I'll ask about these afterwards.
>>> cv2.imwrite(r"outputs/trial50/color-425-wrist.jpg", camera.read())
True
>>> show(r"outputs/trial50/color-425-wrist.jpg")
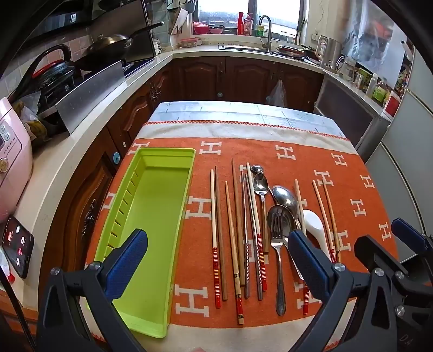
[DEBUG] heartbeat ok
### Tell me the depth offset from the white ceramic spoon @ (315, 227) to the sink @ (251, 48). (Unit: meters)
0.809 metres, approximately.

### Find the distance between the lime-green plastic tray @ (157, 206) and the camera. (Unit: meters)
I'd estimate 0.275 metres.

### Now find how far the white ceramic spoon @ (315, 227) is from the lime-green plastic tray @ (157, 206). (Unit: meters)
~0.272 metres

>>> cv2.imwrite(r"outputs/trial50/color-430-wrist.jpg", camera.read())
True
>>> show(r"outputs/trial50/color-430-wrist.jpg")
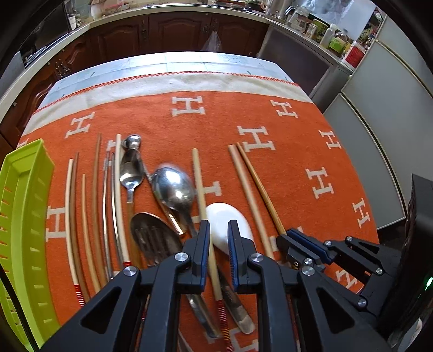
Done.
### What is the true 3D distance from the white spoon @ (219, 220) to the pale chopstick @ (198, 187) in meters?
roughly 0.040 metres

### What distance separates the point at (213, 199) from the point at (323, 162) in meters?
approx 0.192 metres

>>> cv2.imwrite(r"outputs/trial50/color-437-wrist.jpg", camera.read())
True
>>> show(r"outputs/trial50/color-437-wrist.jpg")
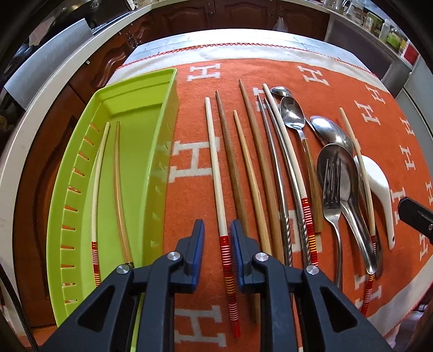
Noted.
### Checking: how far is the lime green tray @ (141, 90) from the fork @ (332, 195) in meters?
They're about 0.232 metres apart.

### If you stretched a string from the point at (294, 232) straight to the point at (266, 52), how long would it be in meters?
Roughly 0.295 metres in a straight line.

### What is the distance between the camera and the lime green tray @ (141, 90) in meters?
About 0.161 metres.

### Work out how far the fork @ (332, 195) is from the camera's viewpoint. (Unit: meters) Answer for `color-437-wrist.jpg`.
Depth: 0.122 metres.

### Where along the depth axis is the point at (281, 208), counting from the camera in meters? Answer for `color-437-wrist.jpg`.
0.128 metres, roughly.

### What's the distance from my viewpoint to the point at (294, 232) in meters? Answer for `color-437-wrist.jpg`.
The point at (294, 232) sits about 0.122 metres away.

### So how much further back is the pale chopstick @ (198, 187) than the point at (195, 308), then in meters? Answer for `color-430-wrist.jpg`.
Approximately 0.054 metres.

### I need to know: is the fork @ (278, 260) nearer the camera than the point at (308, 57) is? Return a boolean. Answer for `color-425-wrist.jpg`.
true

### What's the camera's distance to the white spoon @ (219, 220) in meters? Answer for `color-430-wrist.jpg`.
It's 0.150 metres away.

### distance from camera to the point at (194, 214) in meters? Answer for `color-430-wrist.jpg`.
0.159 metres from the camera.

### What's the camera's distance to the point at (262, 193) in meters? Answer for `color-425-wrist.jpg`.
It's about 0.290 metres away.

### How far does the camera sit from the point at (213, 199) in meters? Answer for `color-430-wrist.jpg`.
About 0.170 metres.

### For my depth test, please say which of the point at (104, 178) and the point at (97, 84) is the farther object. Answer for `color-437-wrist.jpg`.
The point at (97, 84), I'd say.

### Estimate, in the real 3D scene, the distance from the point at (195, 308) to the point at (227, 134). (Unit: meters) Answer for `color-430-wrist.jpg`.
About 0.200 metres, straight-line.

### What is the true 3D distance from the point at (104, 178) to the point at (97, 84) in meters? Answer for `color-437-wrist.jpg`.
About 0.367 metres, straight-line.

